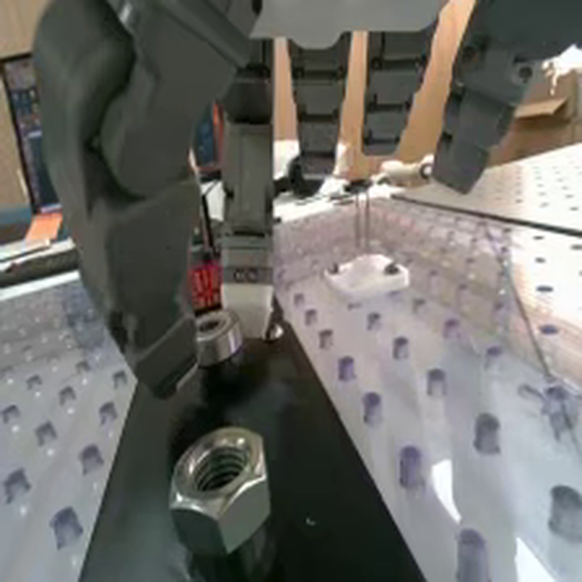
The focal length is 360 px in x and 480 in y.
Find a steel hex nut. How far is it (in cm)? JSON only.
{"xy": [224, 489], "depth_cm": 6.5}
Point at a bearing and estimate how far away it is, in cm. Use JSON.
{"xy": [219, 336], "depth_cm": 12.8}
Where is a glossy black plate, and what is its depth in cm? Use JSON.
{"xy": [305, 500], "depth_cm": 8.3}
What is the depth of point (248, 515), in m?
0.066
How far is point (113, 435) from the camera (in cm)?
13.5
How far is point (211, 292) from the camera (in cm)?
19.1
